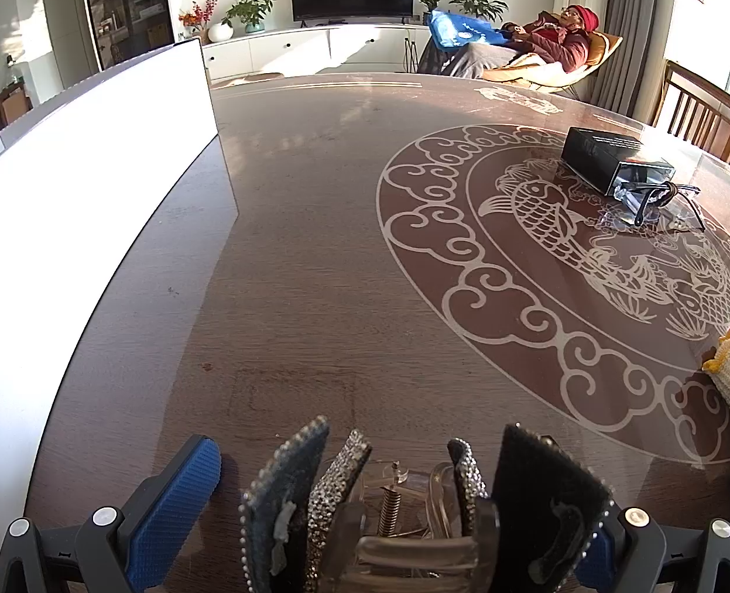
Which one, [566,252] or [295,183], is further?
[295,183]

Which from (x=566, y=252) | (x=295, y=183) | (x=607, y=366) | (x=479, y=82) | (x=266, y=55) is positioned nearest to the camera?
(x=607, y=366)

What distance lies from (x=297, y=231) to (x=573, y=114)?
0.42m

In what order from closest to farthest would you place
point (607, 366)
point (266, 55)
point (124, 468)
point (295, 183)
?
point (124, 468)
point (607, 366)
point (295, 183)
point (266, 55)

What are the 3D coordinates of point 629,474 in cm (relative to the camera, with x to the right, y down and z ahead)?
(10.3, 6.6, 10.0)

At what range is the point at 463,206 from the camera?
21.0cm

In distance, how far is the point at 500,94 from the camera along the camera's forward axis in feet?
1.33

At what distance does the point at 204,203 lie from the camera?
221mm

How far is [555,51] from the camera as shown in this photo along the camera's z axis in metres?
1.30

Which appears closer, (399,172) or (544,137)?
(399,172)

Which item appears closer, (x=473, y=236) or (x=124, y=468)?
(x=124, y=468)

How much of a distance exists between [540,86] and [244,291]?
192.2cm

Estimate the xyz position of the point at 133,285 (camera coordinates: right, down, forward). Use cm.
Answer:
(-12.9, -0.9, 17.3)

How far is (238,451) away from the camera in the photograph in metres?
0.11

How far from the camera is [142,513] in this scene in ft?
0.20

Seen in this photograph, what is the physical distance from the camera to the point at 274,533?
0.06 meters

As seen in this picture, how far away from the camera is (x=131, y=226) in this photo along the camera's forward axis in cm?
19.1

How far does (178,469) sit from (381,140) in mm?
269

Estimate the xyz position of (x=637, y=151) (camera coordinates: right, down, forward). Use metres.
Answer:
(0.235, -0.135, 0.231)

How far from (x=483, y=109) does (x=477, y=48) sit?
1379 mm

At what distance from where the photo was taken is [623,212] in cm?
22.1

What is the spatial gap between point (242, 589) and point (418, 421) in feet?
0.28

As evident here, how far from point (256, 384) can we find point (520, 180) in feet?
0.73
